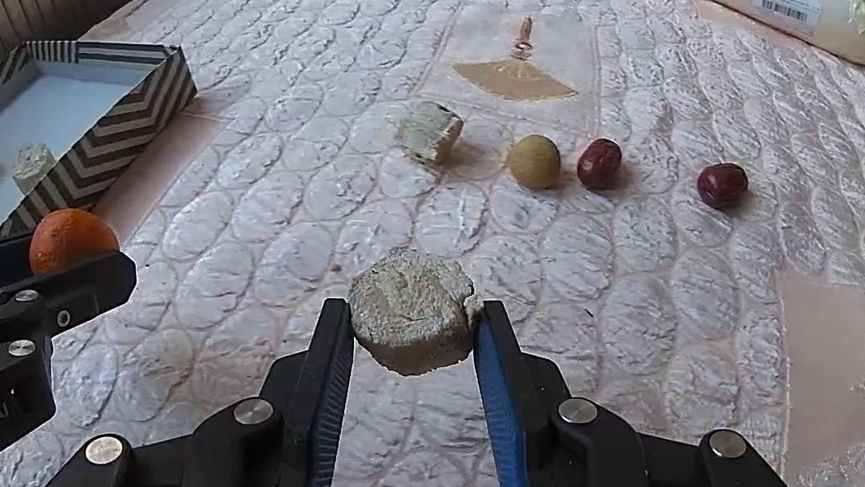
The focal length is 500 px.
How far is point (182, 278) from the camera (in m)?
0.201
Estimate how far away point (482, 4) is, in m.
0.361
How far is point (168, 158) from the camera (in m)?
0.259
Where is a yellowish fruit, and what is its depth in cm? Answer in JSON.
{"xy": [532, 160], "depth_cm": 21.4}
